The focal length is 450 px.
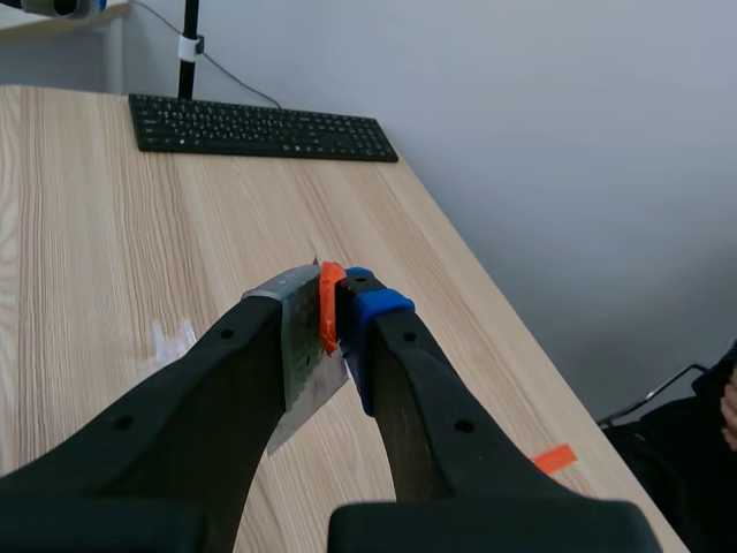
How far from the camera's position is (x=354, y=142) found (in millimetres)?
763

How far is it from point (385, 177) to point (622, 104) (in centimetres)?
40.4

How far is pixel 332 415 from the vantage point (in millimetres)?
429

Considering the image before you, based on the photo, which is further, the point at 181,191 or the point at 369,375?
the point at 181,191

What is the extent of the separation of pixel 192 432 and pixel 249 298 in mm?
38

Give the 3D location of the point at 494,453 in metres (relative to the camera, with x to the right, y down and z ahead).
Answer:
(0.016, 0.025, 0.061)

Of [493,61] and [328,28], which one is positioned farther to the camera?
[328,28]

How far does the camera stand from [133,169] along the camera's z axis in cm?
55.7

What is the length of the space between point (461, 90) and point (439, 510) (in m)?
0.833

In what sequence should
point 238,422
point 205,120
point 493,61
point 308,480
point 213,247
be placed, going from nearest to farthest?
point 238,422 < point 308,480 < point 213,247 < point 205,120 < point 493,61

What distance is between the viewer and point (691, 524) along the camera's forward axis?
0.630 m

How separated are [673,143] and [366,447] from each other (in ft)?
2.303

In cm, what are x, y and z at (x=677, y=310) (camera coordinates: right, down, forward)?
(60.8, 7.4, 89.5)

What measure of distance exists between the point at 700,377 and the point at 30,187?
1100 mm

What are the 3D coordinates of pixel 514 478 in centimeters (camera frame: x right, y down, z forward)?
(1.8, 2.6, 5.7)

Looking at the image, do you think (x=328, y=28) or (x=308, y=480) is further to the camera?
(x=328, y=28)

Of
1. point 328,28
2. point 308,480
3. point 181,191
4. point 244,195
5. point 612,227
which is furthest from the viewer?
point 612,227

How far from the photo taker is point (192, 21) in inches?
25.65

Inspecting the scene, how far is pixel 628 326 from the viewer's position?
96.1 cm

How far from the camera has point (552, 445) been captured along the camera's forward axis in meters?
0.496

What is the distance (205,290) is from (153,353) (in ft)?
0.290

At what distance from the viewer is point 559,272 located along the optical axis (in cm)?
94.5

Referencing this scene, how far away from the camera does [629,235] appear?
0.848m
